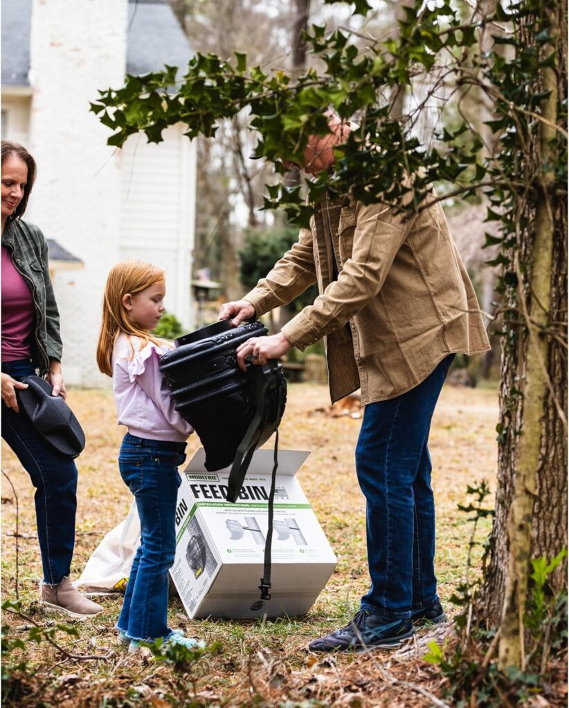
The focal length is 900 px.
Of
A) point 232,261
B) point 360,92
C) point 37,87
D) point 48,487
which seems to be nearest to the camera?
point 360,92

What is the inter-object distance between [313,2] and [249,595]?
72.2 feet

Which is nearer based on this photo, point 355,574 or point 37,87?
point 355,574

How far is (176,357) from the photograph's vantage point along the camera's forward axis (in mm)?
3354

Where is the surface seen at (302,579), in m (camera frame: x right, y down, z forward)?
(0.08, 1.02, 4.07)

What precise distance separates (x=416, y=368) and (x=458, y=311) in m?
0.29

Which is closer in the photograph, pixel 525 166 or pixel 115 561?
pixel 525 166

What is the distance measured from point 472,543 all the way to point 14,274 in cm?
234

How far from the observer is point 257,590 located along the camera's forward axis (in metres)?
4.05

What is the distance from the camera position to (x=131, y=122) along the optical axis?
109 inches

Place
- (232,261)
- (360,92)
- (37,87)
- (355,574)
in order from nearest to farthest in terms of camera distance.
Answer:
(360,92), (355,574), (37,87), (232,261)

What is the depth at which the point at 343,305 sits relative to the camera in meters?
3.30

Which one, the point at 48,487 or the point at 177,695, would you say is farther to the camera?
the point at 48,487

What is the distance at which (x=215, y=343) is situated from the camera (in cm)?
336

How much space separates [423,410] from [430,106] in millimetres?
1194

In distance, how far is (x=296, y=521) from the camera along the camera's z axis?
427 cm

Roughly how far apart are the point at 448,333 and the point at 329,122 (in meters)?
0.94

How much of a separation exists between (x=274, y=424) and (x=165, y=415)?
17.0 inches

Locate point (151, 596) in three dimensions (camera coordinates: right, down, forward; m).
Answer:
(-0.52, 0.95, 3.50)

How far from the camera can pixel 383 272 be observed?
10.8ft

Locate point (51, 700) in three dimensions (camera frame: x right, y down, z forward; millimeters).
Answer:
(-692, 1032, 2670)

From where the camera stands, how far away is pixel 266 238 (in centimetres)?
2041

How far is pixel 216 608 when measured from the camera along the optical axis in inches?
159
